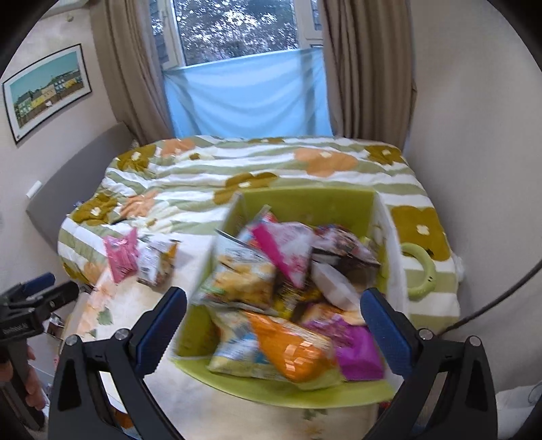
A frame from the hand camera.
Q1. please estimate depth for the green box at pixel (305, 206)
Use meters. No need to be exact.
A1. 0.36

